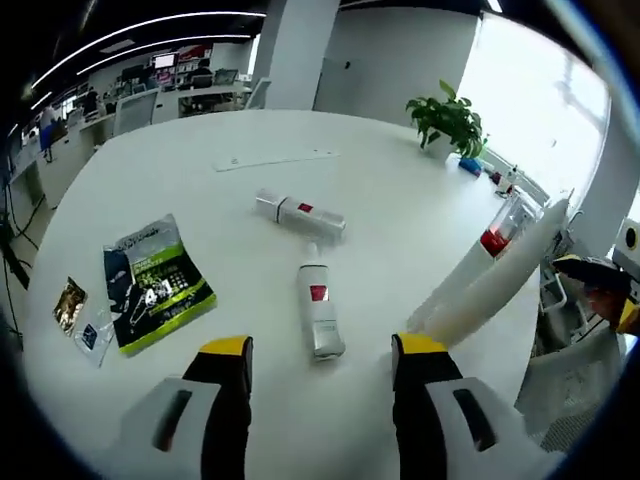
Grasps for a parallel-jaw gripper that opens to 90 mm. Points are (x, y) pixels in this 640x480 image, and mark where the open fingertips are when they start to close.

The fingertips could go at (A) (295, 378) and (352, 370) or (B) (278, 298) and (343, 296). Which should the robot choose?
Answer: B

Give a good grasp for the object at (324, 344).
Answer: [[289, 317], [340, 314]]

